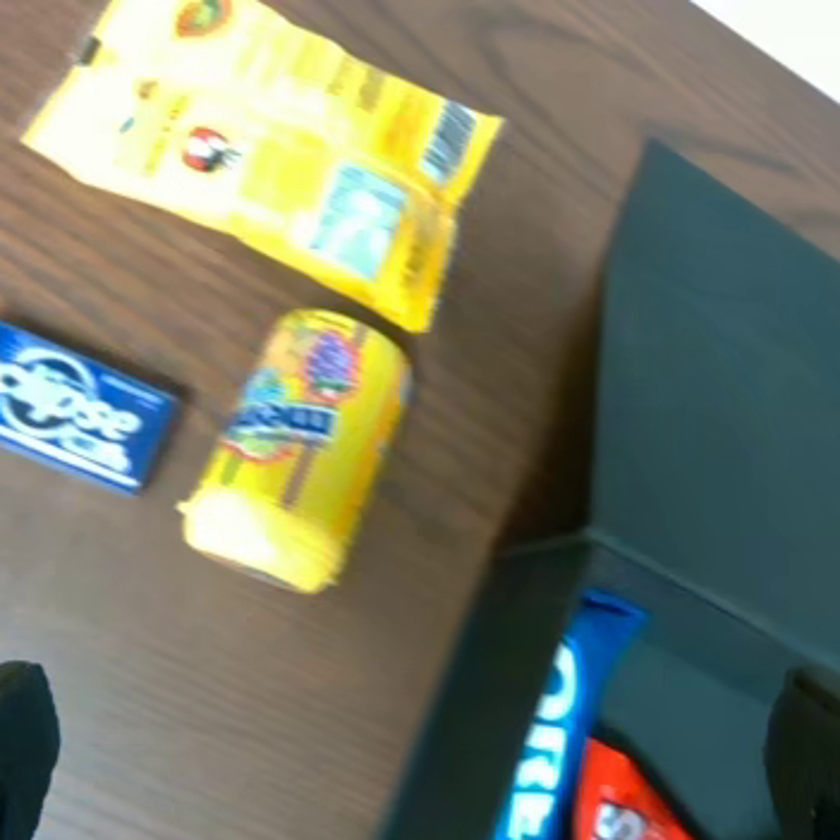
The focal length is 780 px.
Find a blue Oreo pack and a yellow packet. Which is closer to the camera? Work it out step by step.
Blue Oreo pack: pixel (13, 386), depth ≈ 26.5 cm
Yellow packet: pixel (216, 116), depth ≈ 30.5 cm
Compare the depths: 26.5 < 30.5
Answer: blue Oreo pack
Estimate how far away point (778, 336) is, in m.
0.41
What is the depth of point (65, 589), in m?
0.28
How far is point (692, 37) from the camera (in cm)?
43.8
